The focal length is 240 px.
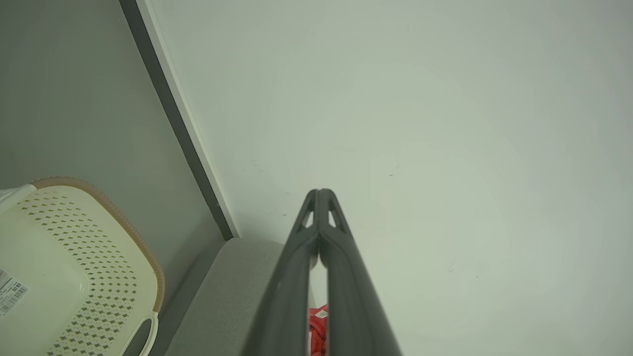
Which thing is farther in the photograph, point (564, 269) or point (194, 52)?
point (564, 269)

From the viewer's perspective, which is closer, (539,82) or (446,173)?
(539,82)

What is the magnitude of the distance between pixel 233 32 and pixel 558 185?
0.600 m

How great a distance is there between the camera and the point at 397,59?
13.73 inches

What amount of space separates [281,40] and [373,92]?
0.528 ft

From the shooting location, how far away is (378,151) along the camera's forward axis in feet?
1.377

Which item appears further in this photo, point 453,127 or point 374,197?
point 374,197

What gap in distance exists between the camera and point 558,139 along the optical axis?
35.9 centimetres

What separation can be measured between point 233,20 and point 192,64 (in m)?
0.123

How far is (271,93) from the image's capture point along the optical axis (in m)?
0.402

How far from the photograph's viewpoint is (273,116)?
1.385 ft

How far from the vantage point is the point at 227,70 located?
40.4 cm

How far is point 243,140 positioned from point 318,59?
0.209m

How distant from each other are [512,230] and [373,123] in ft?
1.122

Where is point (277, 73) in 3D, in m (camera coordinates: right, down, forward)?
(-0.065, -0.186, 0.385)

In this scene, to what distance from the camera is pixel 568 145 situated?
14.54 inches

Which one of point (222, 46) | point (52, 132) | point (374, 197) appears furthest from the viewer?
point (374, 197)

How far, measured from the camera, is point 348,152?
0.429m

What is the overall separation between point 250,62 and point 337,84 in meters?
0.145

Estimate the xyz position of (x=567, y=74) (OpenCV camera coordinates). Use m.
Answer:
(0.357, -0.163, 0.321)

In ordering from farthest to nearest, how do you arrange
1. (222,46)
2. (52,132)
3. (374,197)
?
(374,197) > (222,46) > (52,132)

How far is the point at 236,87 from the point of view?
0.414 meters

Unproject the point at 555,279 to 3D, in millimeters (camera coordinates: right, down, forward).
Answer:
(522, 201, 499)
